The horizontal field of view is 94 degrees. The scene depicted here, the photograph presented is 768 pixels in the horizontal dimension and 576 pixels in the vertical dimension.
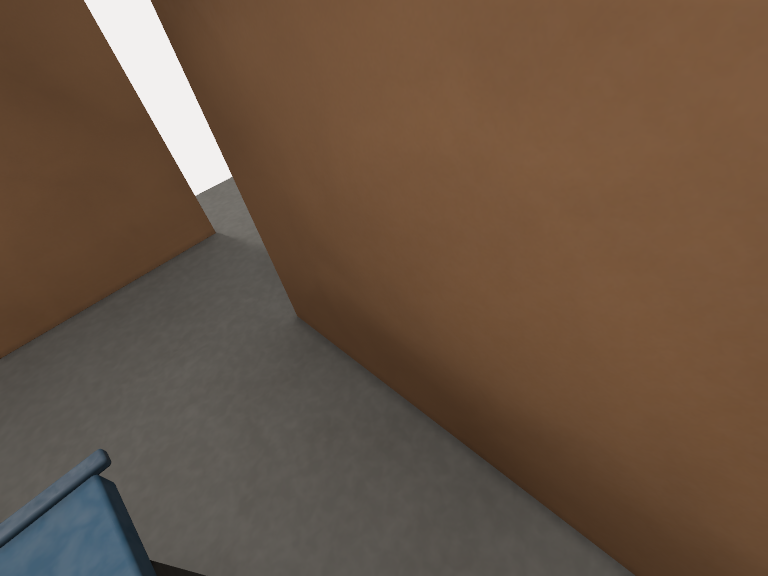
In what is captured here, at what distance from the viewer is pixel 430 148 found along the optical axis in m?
0.614

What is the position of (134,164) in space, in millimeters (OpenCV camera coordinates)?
(-1416, -701, 2049)

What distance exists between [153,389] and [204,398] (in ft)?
0.936

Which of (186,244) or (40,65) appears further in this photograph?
(186,244)

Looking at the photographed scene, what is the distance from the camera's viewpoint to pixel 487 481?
1253mm

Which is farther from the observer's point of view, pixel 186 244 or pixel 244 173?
pixel 186 244

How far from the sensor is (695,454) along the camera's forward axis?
61.6 centimetres

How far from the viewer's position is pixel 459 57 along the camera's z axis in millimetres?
486

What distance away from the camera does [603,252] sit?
0.512m

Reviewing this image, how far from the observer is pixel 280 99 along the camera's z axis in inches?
32.71

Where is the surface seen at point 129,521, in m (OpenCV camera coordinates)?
(-0.450, 0.413, 0.638)

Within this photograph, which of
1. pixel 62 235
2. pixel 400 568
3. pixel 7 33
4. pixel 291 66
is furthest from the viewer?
pixel 62 235

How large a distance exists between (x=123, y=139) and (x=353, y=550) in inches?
89.07

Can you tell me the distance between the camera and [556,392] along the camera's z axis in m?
0.777

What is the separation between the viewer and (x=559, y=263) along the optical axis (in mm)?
574

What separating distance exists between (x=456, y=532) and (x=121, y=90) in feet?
8.255

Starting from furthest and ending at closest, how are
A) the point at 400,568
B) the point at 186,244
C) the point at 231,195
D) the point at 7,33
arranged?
the point at 231,195
the point at 186,244
the point at 7,33
the point at 400,568

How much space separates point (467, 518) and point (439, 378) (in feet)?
1.577

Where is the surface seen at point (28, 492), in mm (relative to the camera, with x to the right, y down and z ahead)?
(-1412, 812, 1434)

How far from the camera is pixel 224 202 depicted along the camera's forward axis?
2.877 m

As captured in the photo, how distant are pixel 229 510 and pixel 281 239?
39.36 inches

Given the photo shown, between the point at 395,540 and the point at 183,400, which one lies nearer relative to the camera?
the point at 395,540

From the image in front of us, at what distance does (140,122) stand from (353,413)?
1.941m
